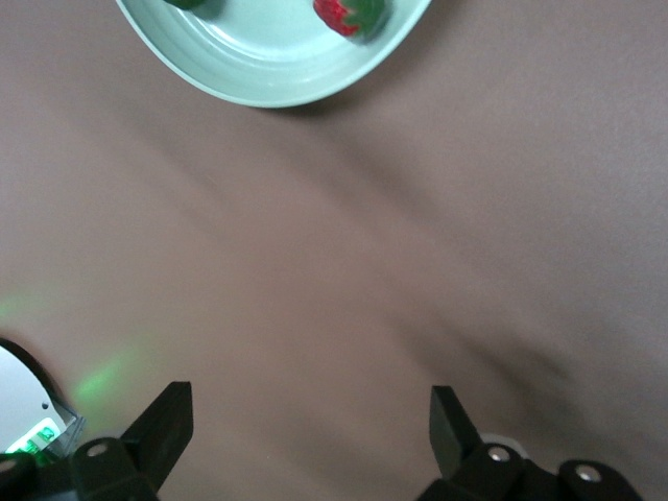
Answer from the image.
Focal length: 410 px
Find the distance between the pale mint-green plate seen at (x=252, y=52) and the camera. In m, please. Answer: 0.225 metres
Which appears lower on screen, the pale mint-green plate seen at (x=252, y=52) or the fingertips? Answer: the fingertips
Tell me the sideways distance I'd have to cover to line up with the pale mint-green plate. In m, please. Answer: 0.038 metres to the left
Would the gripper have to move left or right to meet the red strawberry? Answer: right
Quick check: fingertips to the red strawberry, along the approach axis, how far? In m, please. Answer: 0.034 metres
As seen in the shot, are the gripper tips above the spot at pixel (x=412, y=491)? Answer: yes
